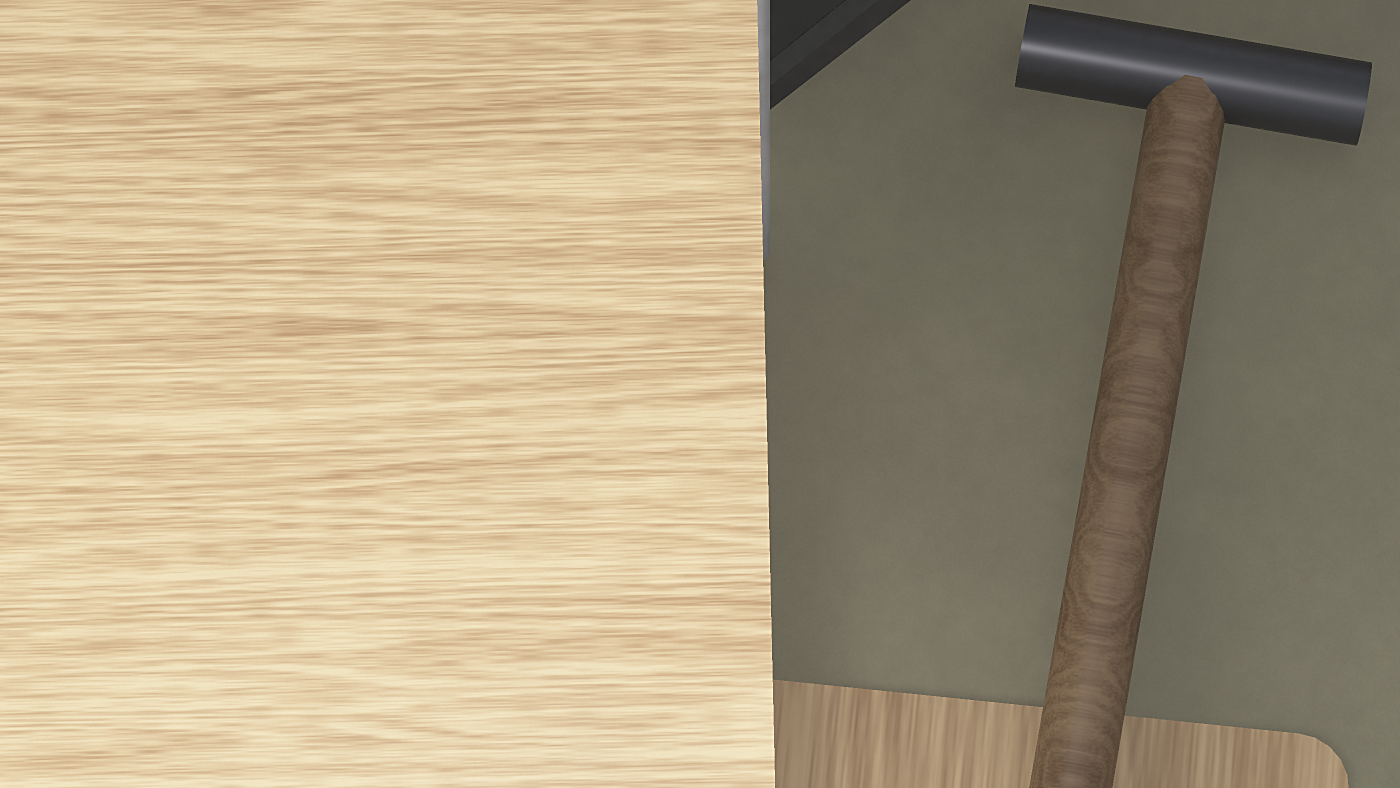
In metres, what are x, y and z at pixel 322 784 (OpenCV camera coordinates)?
(-0.091, 0.094, 1.203)

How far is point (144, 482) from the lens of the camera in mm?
1225

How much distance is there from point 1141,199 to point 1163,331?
4.5cm

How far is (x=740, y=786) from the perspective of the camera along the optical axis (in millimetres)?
1201

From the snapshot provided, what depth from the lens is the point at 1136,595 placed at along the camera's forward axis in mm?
1535

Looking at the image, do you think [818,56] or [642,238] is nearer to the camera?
[642,238]

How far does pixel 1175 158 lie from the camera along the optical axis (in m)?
1.570

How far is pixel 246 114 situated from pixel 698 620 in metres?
0.173

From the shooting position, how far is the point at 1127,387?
1550 millimetres

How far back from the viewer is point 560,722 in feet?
3.958

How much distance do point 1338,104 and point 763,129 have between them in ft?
0.690

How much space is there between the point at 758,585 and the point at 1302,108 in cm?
42.4

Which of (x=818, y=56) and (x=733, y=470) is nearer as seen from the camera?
(x=733, y=470)

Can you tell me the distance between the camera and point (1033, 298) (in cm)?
158.6

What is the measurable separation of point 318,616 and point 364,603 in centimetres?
1.2

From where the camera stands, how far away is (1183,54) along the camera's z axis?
62.16 inches

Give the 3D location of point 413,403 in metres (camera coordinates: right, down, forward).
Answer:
(-0.070, 0.002, 1.230)

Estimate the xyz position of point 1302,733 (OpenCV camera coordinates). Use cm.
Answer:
(18.6, 10.5, 154.5)

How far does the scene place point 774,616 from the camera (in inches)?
61.32

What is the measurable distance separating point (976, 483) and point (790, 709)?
9.3 cm

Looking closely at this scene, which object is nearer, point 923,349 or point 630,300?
point 630,300
